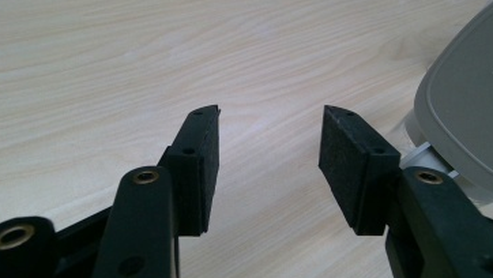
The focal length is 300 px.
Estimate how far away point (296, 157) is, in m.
0.25
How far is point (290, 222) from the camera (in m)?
0.22
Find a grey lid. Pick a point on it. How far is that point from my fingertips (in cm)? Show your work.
Where the fingertips would meet: pixel (265, 118), depth ~ 10.8 cm
Grey lid: pixel (477, 100), depth ~ 13.0 cm
Ahead = object depth - fingertip depth = 13.0 - 10.8 = 2.2 cm
Right of the fingertips ~ 9.5 cm
Down from the fingertips ~ -0.9 cm
Straight-line distance = sqrt(ahead**2 + right**2 + down**2) = sqrt(2.2**2 + 9.5**2 + (-0.9)**2) = 9.8 cm
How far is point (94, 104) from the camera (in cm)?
24.5
